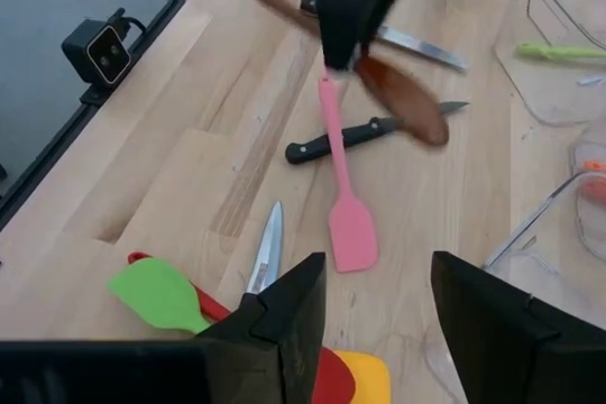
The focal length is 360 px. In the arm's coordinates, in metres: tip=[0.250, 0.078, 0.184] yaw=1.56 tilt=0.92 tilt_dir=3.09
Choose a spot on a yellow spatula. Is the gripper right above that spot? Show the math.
Yellow spatula: pixel (358, 385)
Where the gripper would land: (346, 359)
Gap right in the picture ≈ 0.009 m
Gap up in the picture ≈ -0.014 m
Picture right, in the arm's axes = (cos(yaw), sin(yaw)) = (cos(1.56), sin(1.56)) = (0.011, 1.000)
Picture up, in the arm's axes = (-sin(yaw), cos(yaw)) = (-1.000, 0.011)
Move = gap right * picture right + gap up * picture up = 0.009 * (0.011, 1.000) + (-0.014) * (-1.000, 0.011) = (0.014, 0.009) m
Target = tip + move = (0.250, 0.078) + (0.014, 0.009) = (0.264, 0.087) m
Distance to move = sqrt(0.014^2 + 0.009^2) = 0.017 m
Lined up (within 0.02 m)? 0.017 < 0.02, so yes
